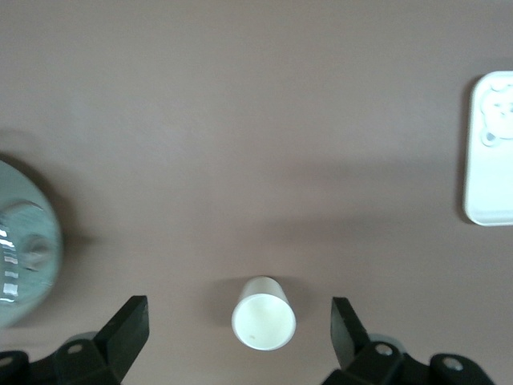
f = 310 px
Measured against the claw, the standing cup lies right.
Looking through the camera, the pot lid is about 14.0 inches away.
For the fingertips to be even with the standing cup, the arm must advance 8.7 inches.
Relative to the end effector, the pot lid falls on the left.
For pointing at the standing cup, the required shift in the wrist image is down.
